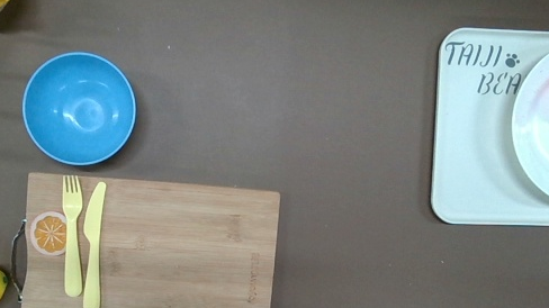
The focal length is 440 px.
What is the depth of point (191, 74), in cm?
57.7
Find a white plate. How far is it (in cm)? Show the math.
Location: (542, 129)
Edge pixels: (543, 57), (543, 191)
Apparent span = 191 - 57 = 134 px
True span: about 18.3 cm
Distance from the camera = focal length * true span / apparent span = 440 * 18.3 / 134 = 60.1 cm
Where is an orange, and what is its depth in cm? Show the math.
Location: (50, 225)
Edge pixels: (48, 211), (48, 254)
Apparent span = 254 - 211 = 43 px
True span: about 5.6 cm
Distance from the camera = focal length * true span / apparent span = 440 * 5.6 / 43 = 57.3 cm
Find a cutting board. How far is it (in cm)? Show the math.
Location: (189, 248)
Edge pixels: (27, 260), (272, 279)
Apparent span = sqrt((272 - 27)^2 + (279 - 260)^2) = 246 px
True span: about 32.5 cm
Distance from the camera = focal length * true span / apparent span = 440 * 32.5 / 246 = 58.1 cm
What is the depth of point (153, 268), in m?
0.58
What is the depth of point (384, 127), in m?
0.59
